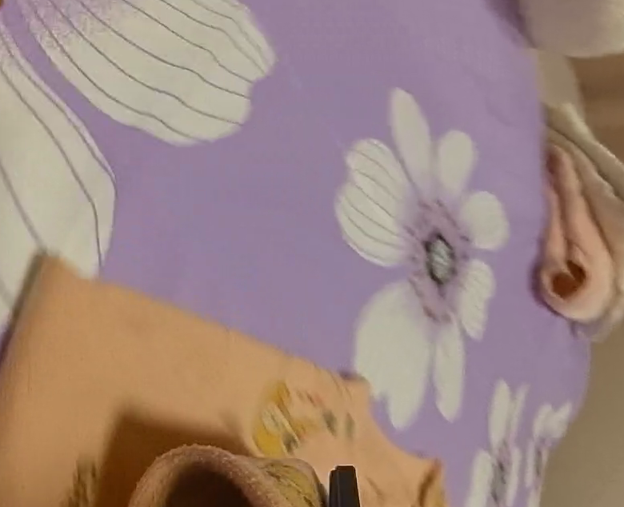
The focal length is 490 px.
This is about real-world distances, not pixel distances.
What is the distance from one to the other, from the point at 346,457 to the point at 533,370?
17.97 inches

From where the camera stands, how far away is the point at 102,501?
9.3 centimetres

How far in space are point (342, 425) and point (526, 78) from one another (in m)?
0.392

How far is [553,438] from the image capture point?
0.781m

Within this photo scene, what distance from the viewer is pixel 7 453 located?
0.080 metres

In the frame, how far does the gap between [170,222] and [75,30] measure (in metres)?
0.063

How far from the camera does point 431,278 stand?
1.067ft

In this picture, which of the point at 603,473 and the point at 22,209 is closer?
the point at 22,209

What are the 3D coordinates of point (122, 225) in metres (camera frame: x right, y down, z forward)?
(-0.049, -0.009, 0.123)

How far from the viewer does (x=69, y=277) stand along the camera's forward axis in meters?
0.102

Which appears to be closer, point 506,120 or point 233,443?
point 233,443

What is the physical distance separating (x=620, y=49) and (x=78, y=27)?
43.3 cm

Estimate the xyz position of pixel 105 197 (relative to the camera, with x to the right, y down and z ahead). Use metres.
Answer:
(-0.053, -0.016, 0.119)

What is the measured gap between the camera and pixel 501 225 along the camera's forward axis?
17.61 inches

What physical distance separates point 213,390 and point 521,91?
42.4 cm

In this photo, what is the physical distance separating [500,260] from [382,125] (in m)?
0.228

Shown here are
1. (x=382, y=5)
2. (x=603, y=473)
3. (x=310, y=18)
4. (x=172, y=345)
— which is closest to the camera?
(x=172, y=345)

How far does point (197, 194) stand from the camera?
0.489ft

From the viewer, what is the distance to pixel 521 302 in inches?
19.62

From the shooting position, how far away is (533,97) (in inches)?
17.87

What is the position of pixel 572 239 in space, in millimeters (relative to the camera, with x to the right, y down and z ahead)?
(295, -27, 511)

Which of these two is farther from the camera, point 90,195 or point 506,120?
point 506,120

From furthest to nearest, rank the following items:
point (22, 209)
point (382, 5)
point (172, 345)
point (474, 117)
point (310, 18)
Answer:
point (474, 117) > point (382, 5) > point (310, 18) > point (172, 345) > point (22, 209)
